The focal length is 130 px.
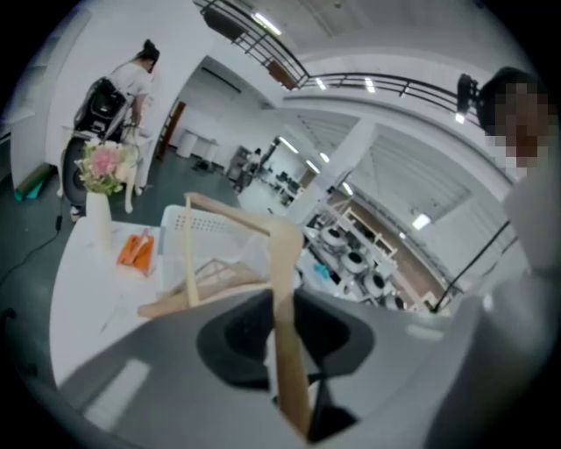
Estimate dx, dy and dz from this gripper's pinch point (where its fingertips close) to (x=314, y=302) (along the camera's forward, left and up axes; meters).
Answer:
(-0.024, -0.015, -0.003)

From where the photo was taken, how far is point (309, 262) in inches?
77.21

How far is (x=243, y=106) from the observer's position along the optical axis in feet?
9.801

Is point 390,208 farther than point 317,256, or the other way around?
point 317,256

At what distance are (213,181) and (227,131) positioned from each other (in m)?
1.754

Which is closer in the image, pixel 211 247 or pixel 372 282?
pixel 211 247

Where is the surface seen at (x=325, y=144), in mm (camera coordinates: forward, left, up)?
(3623, -1361, 2510)

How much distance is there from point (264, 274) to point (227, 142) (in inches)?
173.62

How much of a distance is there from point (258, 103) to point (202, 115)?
1689 millimetres

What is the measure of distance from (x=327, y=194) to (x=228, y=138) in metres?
3.689

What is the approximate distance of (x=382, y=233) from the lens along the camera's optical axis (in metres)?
5.076

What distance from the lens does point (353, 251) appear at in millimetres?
1481

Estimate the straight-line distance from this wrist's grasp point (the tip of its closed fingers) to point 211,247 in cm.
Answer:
44.9

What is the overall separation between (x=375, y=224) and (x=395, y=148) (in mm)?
4720

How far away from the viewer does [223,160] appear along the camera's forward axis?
12.654 ft

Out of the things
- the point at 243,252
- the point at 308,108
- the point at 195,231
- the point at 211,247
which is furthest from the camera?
the point at 308,108

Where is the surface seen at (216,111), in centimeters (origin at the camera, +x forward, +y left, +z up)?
(271.6, 179.0, 308.5)

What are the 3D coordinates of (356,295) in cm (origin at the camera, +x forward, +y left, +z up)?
(115.6, -76.5, -73.2)

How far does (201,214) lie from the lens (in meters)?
0.363

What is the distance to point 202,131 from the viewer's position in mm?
2882

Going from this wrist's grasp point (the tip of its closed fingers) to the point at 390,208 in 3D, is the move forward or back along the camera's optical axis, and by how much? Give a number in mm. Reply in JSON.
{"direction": "forward", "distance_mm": 983}

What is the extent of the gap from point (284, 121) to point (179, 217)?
514.3 centimetres

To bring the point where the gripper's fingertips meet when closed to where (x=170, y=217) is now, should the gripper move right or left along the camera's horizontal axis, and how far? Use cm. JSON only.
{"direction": "left", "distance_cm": 31.6}

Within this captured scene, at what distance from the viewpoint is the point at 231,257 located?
0.562m

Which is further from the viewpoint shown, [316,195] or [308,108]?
[308,108]

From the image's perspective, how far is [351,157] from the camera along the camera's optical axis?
1.368 meters

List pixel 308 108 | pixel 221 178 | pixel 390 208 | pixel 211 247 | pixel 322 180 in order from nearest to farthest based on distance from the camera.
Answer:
pixel 211 247 → pixel 390 208 → pixel 322 180 → pixel 308 108 → pixel 221 178
